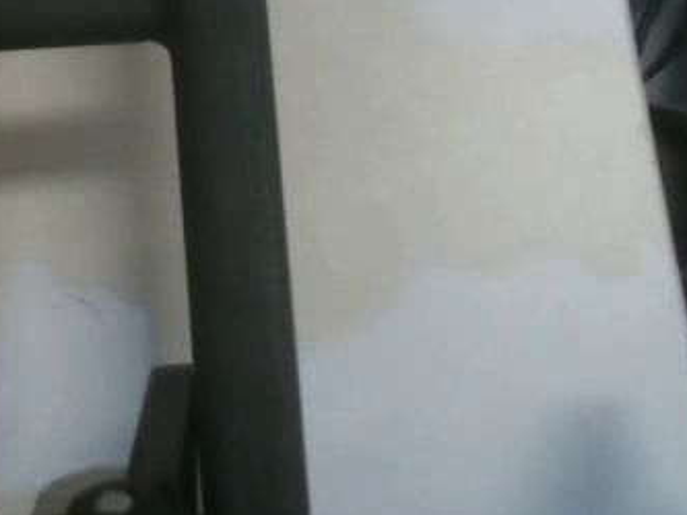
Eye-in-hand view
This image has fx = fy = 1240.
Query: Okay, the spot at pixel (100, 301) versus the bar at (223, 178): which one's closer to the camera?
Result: the bar at (223, 178)
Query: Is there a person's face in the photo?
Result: No, there is no face in view.
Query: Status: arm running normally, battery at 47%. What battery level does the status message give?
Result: 47%
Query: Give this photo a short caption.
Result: Dark bars over a pale surface
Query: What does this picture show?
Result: A blurry close-up shows a dark, frame-like object in front of a pale surface with cream and bluish-white patches.
